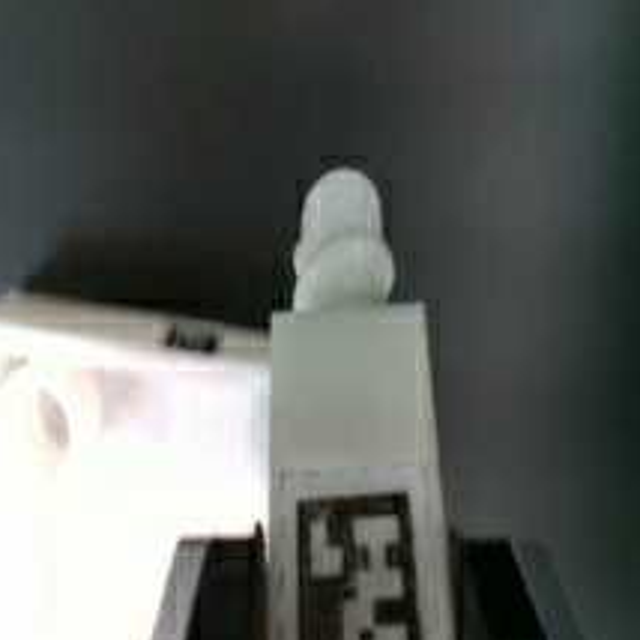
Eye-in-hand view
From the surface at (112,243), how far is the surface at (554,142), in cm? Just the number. 20.2
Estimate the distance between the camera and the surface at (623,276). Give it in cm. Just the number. 22.3
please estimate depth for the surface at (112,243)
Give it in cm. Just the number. 20.9
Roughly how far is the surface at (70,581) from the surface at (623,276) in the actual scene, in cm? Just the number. 27.4
